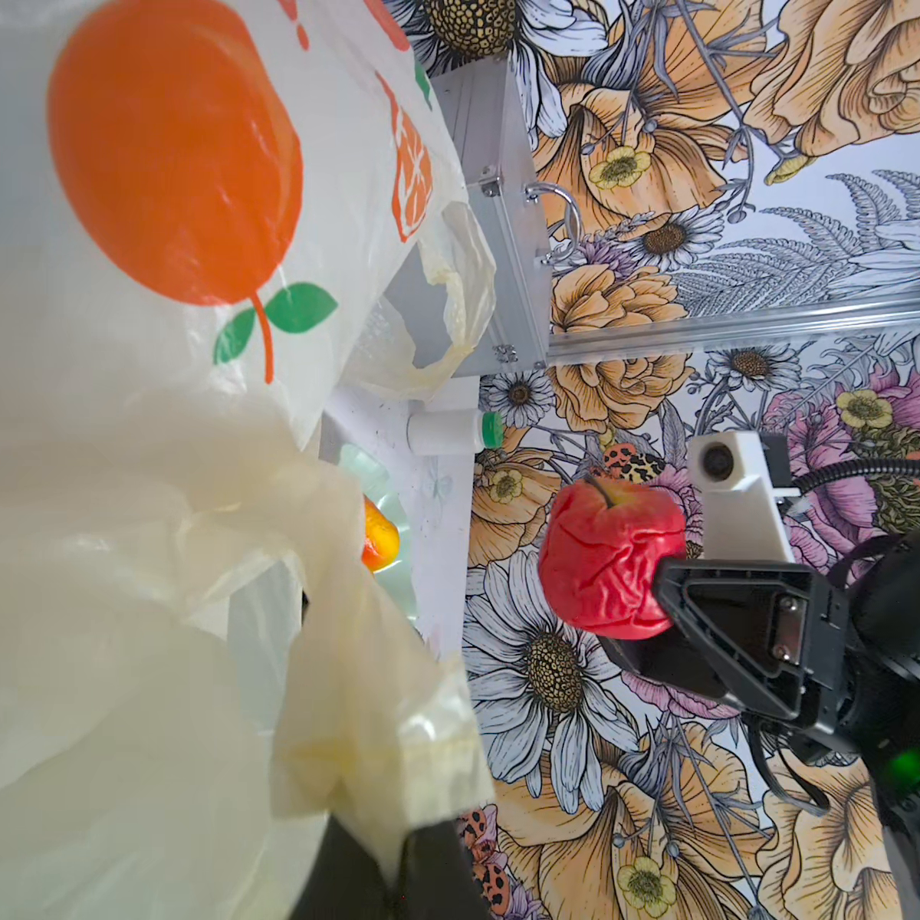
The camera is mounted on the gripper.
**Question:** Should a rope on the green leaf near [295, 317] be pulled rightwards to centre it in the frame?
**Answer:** Yes.

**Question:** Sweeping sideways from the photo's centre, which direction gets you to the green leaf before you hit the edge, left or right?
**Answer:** Left.

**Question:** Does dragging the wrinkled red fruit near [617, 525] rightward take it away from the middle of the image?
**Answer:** Yes.

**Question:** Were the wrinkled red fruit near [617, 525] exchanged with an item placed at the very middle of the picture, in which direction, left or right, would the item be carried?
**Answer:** Right.

